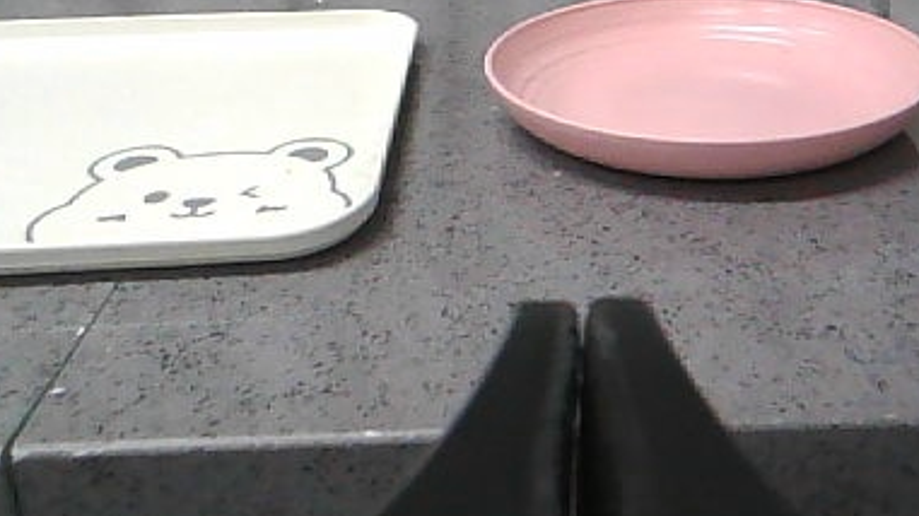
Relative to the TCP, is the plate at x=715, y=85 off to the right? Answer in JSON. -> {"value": true}
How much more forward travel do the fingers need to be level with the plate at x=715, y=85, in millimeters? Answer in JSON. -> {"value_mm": 414}
